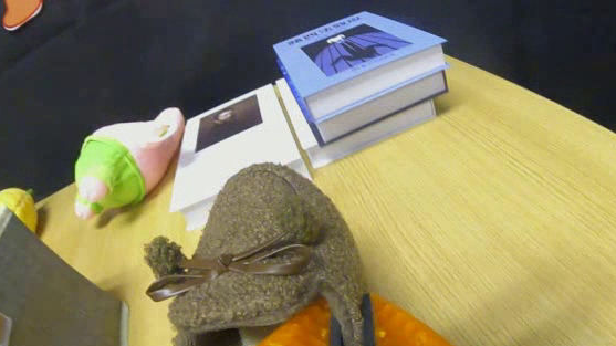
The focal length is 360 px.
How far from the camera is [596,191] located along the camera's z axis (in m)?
0.229

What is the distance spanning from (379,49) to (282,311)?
32.4 cm

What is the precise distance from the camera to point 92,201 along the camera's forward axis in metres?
0.397

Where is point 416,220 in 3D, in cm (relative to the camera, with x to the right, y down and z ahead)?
(8.8, 4.6, 28.6)

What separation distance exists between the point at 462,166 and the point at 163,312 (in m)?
0.325

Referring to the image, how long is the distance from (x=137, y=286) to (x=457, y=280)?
30.9 centimetres

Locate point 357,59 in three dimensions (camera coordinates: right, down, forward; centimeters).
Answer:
(5.0, -13.5, 35.4)

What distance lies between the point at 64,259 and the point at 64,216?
144 millimetres

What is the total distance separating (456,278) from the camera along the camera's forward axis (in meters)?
0.229

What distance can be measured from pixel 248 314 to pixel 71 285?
0.727ft

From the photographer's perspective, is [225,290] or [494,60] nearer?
[225,290]

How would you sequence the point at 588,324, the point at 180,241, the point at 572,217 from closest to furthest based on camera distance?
the point at 588,324 < the point at 572,217 < the point at 180,241

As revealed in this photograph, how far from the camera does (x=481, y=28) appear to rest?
68.9 cm

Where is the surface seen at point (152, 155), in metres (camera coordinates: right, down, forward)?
(-0.214, -0.024, 0.464)

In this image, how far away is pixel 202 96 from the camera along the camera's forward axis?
713mm

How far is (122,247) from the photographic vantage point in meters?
0.405

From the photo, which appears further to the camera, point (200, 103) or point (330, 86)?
point (200, 103)

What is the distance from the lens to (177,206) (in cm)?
37.7

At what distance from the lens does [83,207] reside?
16.86 inches

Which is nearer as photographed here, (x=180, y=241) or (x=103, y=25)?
(x=180, y=241)

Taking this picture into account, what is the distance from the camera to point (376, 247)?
0.918ft

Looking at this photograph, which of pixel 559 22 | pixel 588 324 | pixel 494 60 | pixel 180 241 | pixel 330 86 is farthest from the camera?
pixel 494 60

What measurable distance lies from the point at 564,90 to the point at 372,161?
2.054ft
